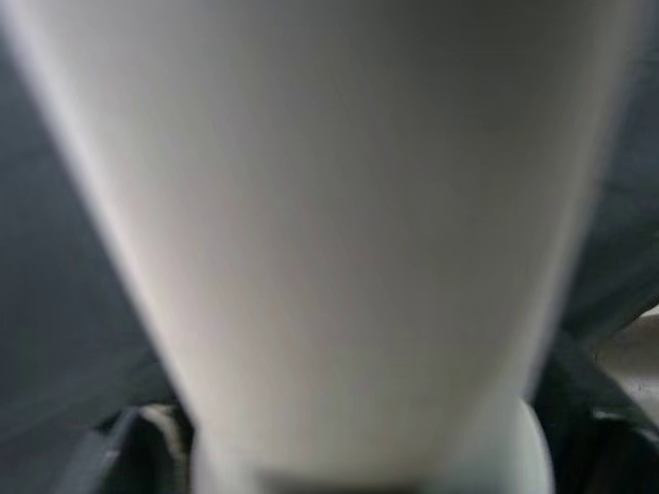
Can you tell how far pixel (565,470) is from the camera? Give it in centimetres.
6.5 centimetres or so.
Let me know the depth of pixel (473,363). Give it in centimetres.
Looks like 5.8 centimetres.
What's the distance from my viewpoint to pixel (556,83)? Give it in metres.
The camera is 0.046 metres from pixel (556,83).
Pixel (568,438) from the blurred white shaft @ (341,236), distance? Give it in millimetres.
49 millimetres or so.
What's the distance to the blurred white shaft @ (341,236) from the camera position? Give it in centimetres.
5.1 centimetres, roughly.
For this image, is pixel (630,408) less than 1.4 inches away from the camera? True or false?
False.
